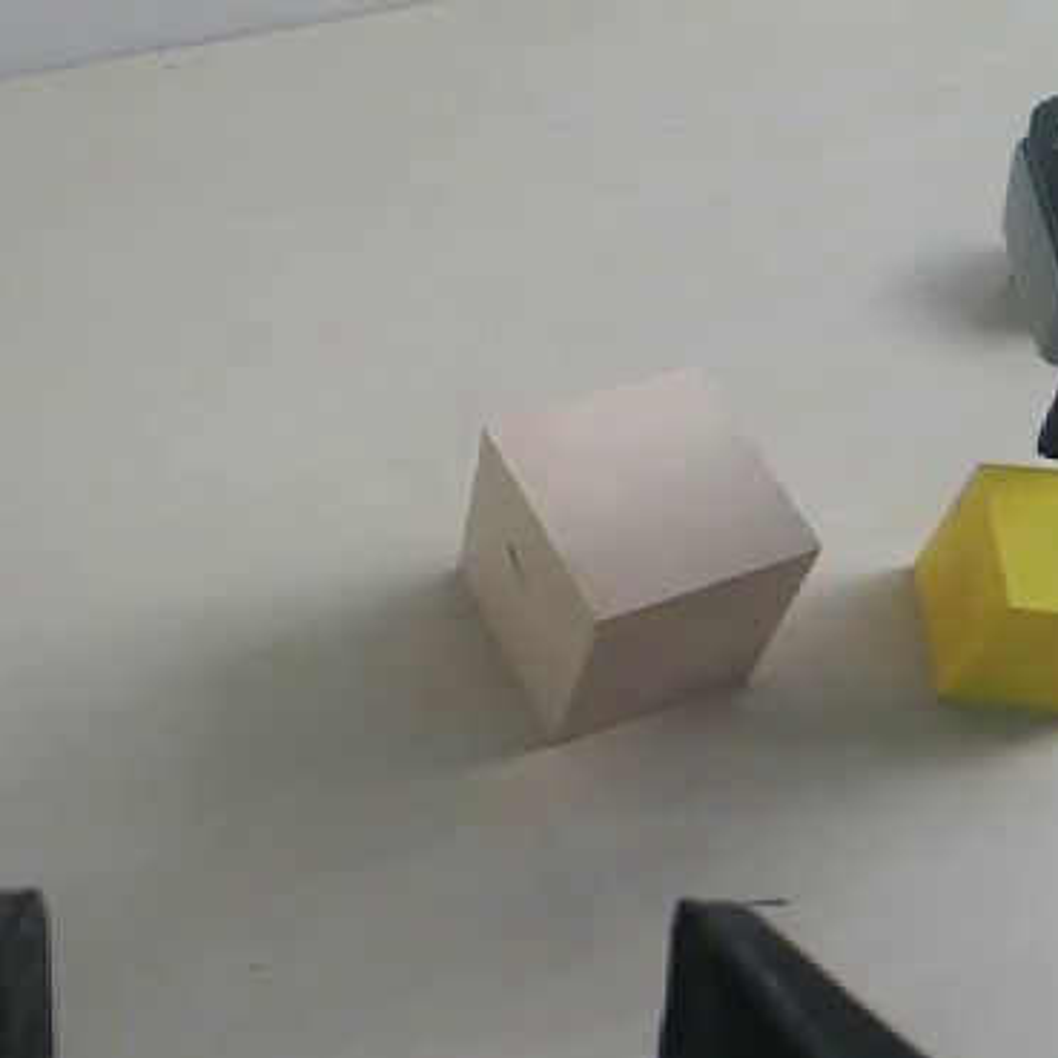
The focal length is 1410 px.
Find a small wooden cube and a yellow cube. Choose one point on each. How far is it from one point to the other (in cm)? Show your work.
Small wooden cube: pixel (635, 560), depth ≈ 42.4 cm
Yellow cube: pixel (1036, 546), depth ≈ 45.8 cm
Difference in the image plane ≈ 13.5 cm
Depth difference = 45.8 − 42.4 = 3.4 cm
Straight-line distance = √(difference in the image plane² + depth difference²) = √(13.5² + 3.4²) = 13.9 cm
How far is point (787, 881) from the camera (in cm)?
45.3
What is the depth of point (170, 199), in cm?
61.7
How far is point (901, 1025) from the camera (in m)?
0.43
